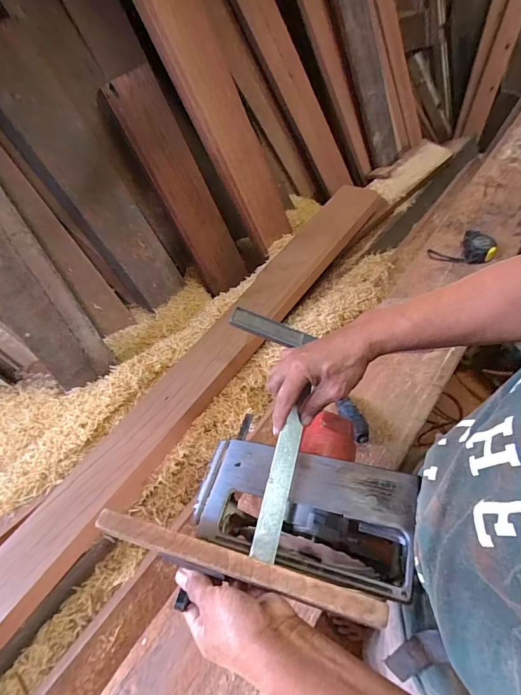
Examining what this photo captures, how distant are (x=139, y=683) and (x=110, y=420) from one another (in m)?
0.54

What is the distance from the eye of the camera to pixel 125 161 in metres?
0.99

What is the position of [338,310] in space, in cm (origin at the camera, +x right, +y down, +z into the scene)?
(21.0, -10.1, 102.7)

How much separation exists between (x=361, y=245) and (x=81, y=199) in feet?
2.77

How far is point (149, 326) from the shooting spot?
3.657 feet

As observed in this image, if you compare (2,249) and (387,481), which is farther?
(2,249)

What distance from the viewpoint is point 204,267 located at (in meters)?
1.22

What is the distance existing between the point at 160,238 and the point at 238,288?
270 mm

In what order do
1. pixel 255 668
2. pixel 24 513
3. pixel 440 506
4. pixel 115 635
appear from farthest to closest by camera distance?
pixel 24 513, pixel 115 635, pixel 440 506, pixel 255 668

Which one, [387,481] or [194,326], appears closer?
[387,481]

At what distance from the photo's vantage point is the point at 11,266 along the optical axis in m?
0.81

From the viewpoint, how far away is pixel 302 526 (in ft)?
1.56

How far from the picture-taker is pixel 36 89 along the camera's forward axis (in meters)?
0.85

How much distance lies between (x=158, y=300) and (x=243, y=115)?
597 mm

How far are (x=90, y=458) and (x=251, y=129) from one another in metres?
1.04

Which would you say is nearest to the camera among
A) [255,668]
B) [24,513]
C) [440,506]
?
[255,668]

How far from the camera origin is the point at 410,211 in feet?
4.42

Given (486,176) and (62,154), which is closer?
(62,154)

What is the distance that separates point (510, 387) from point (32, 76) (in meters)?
1.09

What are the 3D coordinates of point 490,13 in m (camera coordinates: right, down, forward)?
(1.060, -1.536, 1.748)

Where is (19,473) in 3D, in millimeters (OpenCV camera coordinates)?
(-561, 293, 884)

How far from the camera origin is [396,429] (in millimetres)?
710

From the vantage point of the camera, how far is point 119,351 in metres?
1.09
